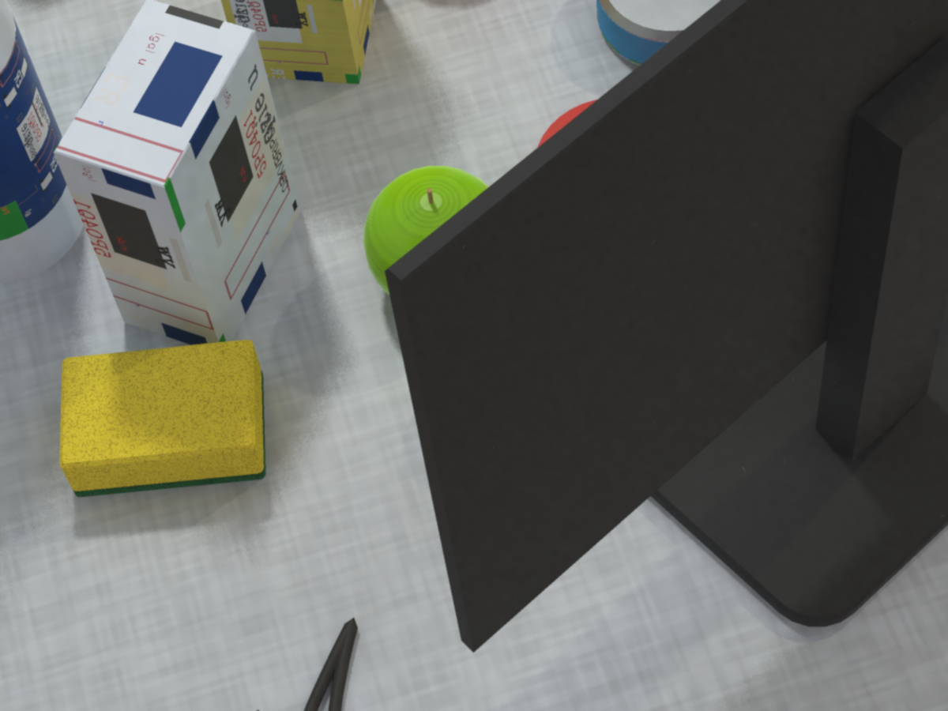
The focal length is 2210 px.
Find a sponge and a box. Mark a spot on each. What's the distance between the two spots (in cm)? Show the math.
Sponge: pixel (162, 419), depth ≈ 111.3 cm
Box: pixel (182, 174), depth ≈ 104.6 cm
Difference in the image plane ≈ 11.9 cm
Depth difference = 111.3 - 104.6 = 6.7 cm
Straight-line distance = sqrt(difference in the image plane^2 + depth difference^2) = sqrt(11.9^2 + 6.7^2) = 13.7 cm
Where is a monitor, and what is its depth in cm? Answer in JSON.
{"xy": [697, 312], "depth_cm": 90.1}
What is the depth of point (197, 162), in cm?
105.9
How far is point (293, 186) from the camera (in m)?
1.189
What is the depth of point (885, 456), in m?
1.101
